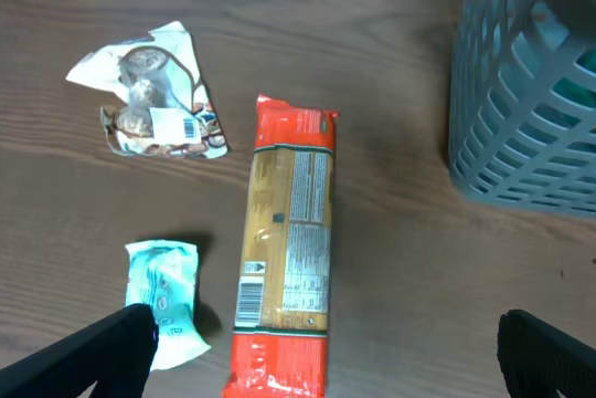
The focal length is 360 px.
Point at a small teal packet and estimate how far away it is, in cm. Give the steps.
Position in the image: (165, 299)
Opposite edges: (156, 240), (173, 367)
Apparent size = √((173 − 156)² + (367 − 240)²) = 128 px
Real size ≈ 11.5 cm
Depth = focal length × real size / apparent size = 360 × 11.5 / 128 = 32.3 cm
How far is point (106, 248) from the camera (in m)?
0.372
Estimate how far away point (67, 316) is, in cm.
34.8
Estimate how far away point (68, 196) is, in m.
0.392
